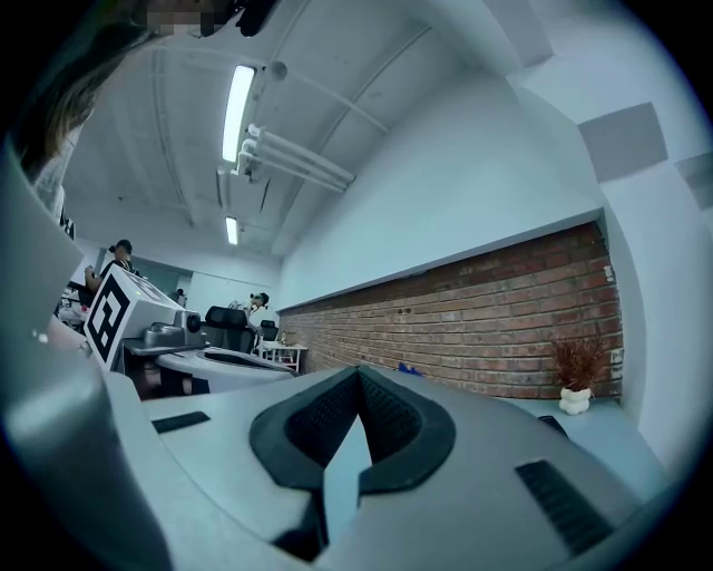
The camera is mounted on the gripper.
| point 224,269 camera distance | 3.76m. |
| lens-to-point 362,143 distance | 1.73m. |
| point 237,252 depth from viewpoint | 4.02m. |
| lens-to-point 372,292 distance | 1.40m. |
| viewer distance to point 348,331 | 1.57m. |
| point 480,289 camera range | 0.72m. |
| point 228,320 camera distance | 1.21m. |
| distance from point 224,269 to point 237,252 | 0.59m. |
